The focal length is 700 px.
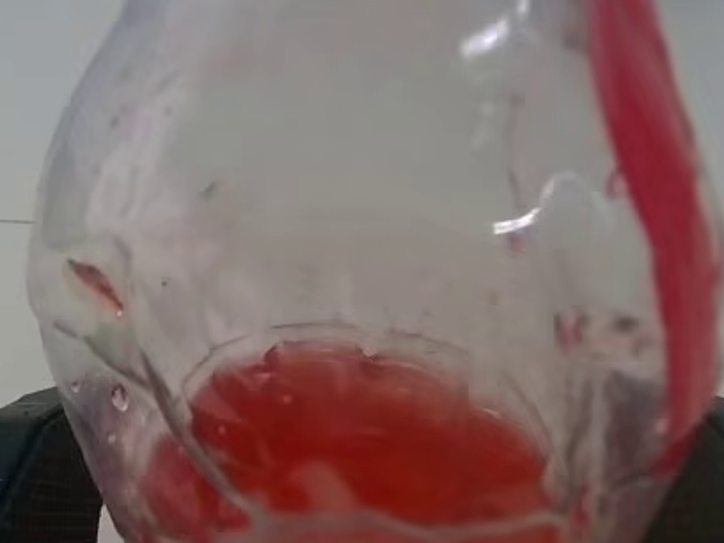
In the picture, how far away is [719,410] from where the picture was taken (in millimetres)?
88

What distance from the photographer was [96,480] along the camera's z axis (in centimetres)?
8.0

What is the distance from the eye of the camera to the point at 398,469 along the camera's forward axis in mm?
93

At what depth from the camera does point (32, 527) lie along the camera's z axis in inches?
2.54
